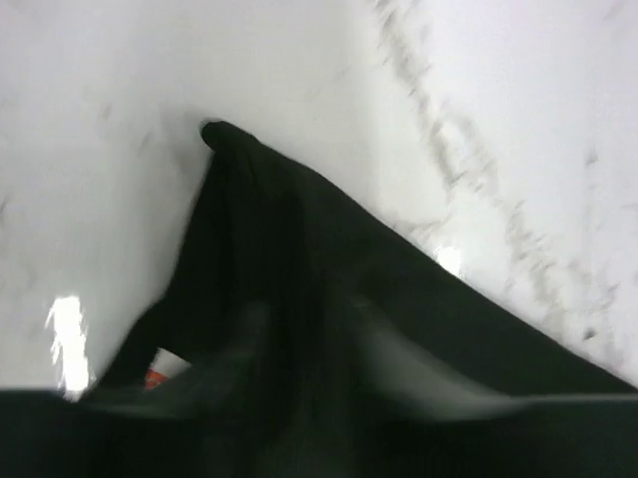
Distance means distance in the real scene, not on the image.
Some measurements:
> Any idea how far the spot at (370, 242) is from the spot at (550, 376)? Round it.
4 in.
> How much distance separates the camera from the spot at (481, 363)? Round it.
8 in.
> Where along the depth axis is the spot at (616, 118), counting from the camera? Round it.
8 in.
> Estimate the distance between the camera and the spot at (615, 71). Round it.
8 in.
> What's the length of the vector from the spot at (616, 118) to the spot at (441, 190)? Round it.
4 in.
> What's the camera's distance to the spot at (275, 477)? Round it.
6 in.
